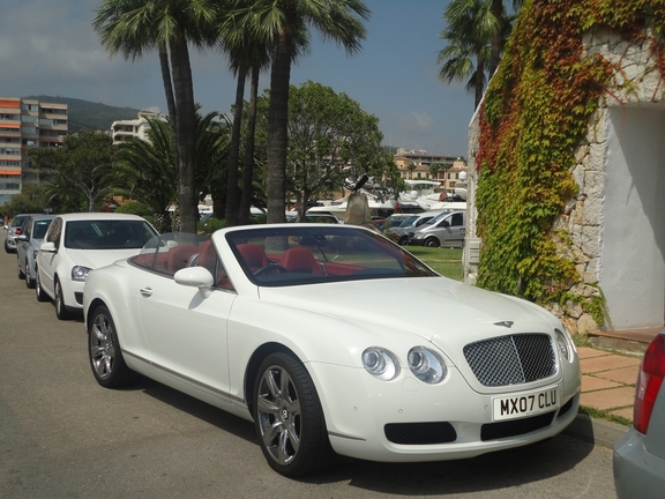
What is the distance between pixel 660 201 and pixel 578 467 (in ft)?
15.5

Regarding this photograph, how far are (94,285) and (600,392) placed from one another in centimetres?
459

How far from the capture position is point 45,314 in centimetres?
1183

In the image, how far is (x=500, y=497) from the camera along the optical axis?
4.28 meters

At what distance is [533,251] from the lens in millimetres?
8749

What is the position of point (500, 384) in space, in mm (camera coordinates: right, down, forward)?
(941, 754, 4224)

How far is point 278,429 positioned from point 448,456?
108 cm

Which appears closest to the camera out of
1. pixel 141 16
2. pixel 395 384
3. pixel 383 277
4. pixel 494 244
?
pixel 395 384

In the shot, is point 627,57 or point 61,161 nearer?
point 627,57

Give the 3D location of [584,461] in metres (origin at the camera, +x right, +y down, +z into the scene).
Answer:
(1.65, 1.38, 4.92)

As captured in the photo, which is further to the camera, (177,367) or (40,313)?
(40,313)

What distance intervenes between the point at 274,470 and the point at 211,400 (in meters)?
0.87

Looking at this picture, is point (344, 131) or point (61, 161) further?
point (61, 161)

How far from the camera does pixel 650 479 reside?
291 centimetres

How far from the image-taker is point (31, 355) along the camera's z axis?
28.0ft

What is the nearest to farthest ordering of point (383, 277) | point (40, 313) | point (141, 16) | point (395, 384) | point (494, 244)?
point (395, 384)
point (383, 277)
point (494, 244)
point (40, 313)
point (141, 16)

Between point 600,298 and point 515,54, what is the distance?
10.5ft

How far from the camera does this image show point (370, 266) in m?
5.75

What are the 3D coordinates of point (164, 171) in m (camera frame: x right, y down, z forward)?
(-7.51, -3.48, 33.56)

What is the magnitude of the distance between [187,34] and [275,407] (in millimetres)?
20152

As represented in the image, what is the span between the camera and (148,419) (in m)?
5.89

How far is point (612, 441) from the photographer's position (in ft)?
16.8

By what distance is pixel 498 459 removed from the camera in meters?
4.94
